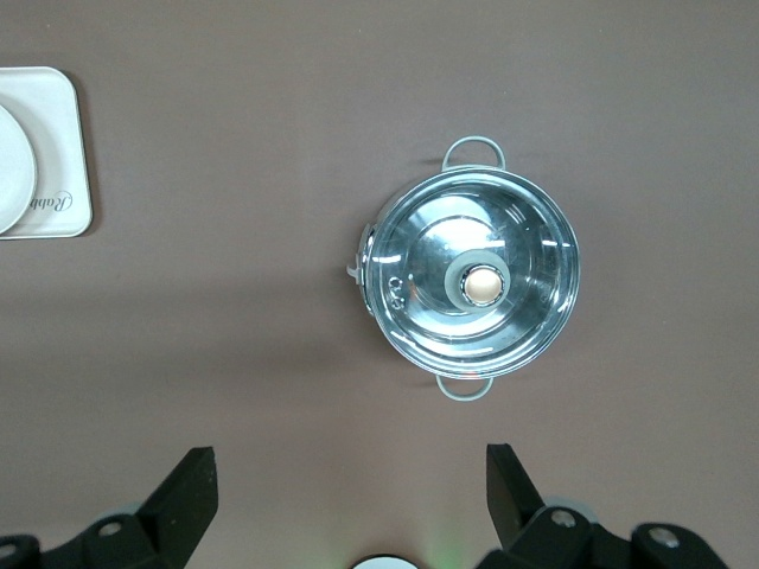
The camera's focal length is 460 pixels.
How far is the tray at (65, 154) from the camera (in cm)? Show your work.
Real size ≈ 22.3 cm
Edges: (46, 66), (46, 237)
Size in the image = 237 - 66 = 171 px
Depth = focal length · real size / size in the image = 460 · 22.3 / 171 = 60.0 cm
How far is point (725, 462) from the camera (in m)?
0.700
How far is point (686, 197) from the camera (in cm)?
63.1
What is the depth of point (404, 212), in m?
0.526
